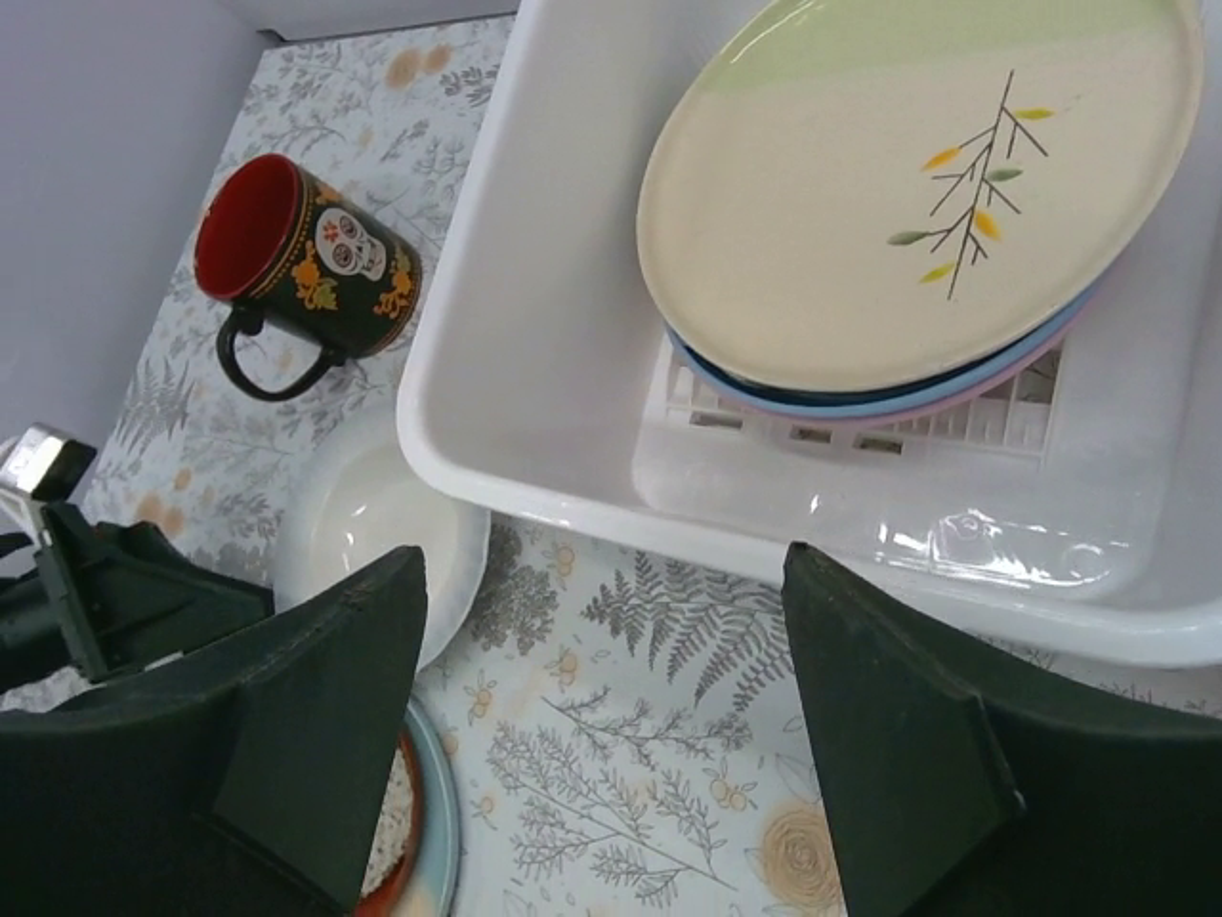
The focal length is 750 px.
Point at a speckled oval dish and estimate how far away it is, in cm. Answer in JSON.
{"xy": [888, 182], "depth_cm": 29.0}
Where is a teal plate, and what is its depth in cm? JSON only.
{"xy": [434, 877], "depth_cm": 41.2}
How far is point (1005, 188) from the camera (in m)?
0.263
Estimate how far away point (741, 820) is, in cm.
35.1
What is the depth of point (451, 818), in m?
0.415
